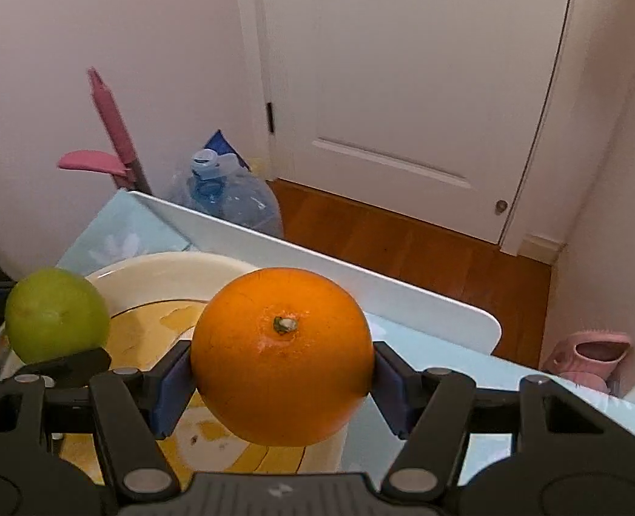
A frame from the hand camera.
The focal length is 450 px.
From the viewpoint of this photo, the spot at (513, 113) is 1017 mm away.
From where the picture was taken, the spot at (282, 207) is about 1477 mm away.
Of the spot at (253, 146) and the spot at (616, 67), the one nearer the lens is the spot at (616, 67).
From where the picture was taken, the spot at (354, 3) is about 981 mm away.
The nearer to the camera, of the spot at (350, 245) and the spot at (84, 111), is the spot at (84, 111).
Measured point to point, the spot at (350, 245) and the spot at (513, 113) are 620 mm apart.
